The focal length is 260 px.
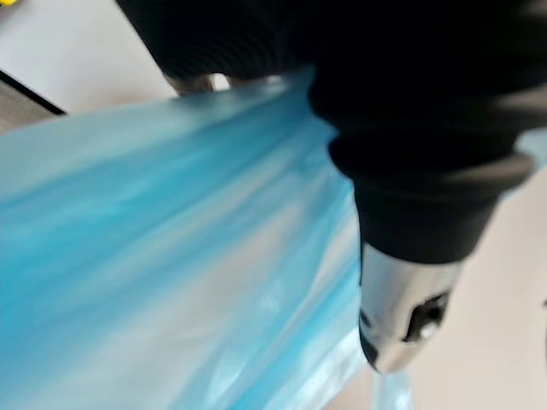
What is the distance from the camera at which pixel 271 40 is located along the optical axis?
3.01 inches

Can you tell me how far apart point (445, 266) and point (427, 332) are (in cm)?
4.8

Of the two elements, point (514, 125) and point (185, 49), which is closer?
point (514, 125)

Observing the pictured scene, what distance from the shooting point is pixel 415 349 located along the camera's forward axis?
0.119m

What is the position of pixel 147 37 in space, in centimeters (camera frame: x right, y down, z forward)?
(-4.4, -5.8, 8.5)

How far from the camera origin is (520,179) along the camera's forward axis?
5.3 cm

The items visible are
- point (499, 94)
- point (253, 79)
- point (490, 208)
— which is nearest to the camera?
point (499, 94)

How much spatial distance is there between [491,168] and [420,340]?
0.102 metres

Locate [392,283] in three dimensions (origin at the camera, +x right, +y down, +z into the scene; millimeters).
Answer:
(43, 27, 99)

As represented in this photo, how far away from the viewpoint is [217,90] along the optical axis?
13.5cm

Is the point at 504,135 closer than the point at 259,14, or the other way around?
the point at 504,135

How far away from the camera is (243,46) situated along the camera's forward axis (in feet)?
0.270

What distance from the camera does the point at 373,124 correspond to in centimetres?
6.6

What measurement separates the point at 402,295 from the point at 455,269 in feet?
0.073

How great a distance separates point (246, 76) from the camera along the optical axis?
3.51 inches

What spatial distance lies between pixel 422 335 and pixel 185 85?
0.473ft

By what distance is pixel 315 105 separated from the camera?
7.2 centimetres

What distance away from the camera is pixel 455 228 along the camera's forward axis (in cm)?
7.1

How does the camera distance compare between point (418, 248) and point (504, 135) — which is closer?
point (504, 135)

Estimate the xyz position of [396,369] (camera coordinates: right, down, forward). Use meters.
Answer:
(0.051, 0.069, 0.114)

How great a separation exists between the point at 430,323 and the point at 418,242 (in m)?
0.053

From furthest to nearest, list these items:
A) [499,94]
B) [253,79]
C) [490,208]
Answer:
[253,79]
[490,208]
[499,94]
